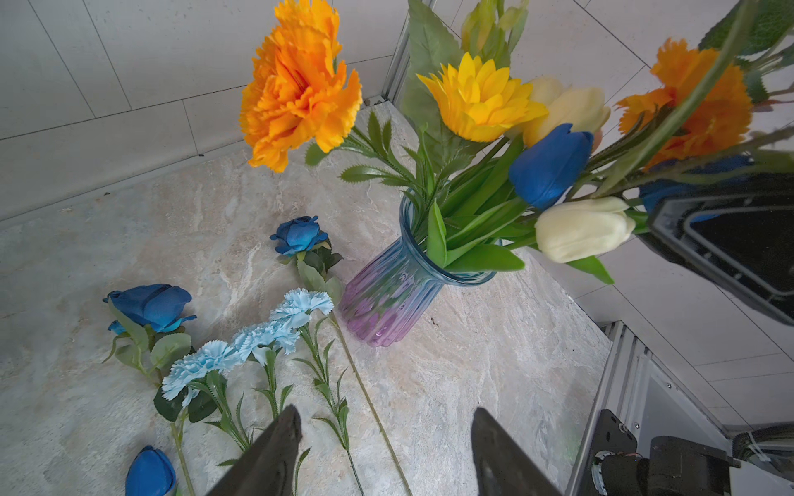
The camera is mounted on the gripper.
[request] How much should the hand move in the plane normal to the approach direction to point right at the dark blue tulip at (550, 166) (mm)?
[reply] The alignment correction needed for the dark blue tulip at (550, 166) in gripper coordinates is 89 mm right and 60 mm up.
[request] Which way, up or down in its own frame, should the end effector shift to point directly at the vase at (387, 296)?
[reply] In the gripper frame, pointing straight at the vase at (387, 296) requires the gripper to move down.
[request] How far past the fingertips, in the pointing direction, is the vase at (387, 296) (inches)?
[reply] It's 7.5 in.
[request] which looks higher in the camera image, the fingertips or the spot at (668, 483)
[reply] The fingertips are higher in the camera image.
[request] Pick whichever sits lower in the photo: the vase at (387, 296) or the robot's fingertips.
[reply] The robot's fingertips are lower in the photo.
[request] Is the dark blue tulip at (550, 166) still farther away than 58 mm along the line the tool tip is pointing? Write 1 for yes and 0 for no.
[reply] 1
